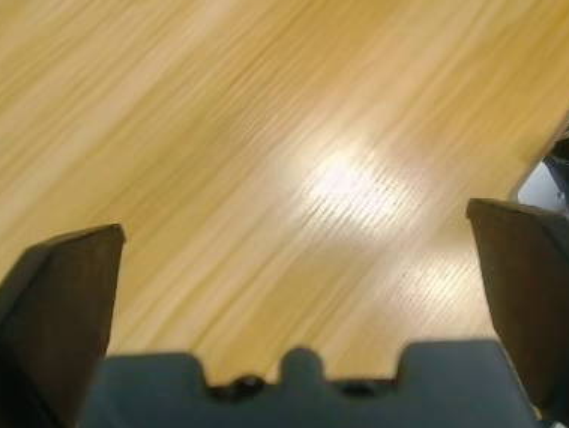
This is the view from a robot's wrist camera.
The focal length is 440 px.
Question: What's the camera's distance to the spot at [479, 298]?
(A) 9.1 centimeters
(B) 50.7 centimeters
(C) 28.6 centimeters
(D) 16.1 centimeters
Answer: (C)

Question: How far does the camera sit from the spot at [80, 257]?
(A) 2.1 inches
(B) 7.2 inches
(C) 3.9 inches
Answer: (C)

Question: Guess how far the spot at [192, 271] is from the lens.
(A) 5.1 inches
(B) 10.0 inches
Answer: (B)

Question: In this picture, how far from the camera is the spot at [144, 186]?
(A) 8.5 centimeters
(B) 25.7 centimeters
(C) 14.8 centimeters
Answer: (B)

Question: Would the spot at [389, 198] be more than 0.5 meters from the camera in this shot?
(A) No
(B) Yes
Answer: (A)

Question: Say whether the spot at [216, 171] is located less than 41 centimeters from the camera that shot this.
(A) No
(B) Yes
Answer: (B)

